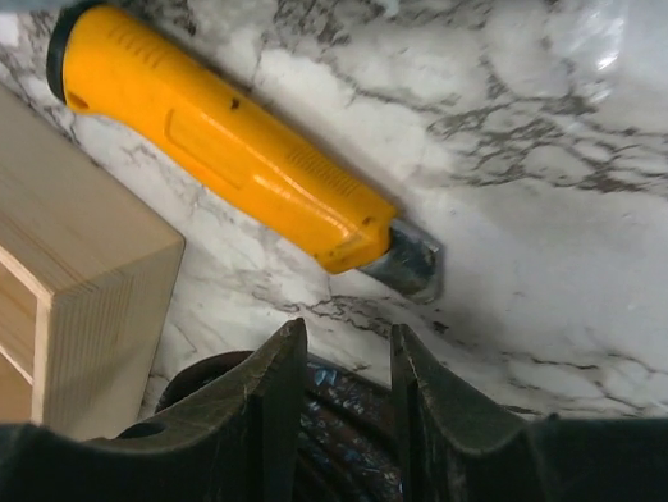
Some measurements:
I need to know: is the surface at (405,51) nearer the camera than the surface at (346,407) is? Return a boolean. true
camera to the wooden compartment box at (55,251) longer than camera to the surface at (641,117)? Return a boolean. true
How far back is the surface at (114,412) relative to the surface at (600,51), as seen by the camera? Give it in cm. about 13.8 cm
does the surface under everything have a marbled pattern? yes, it's a pale surface with dark marble-like veins.
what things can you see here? there's an orange-yellow handled tool with a short metal end, part of a light wooden box, a dark ridged object, and something clear at the top right, all on a marbled surface.
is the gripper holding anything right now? nothing, its fingers look empty
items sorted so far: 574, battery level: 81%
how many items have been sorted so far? 574 items have been sorted so far.
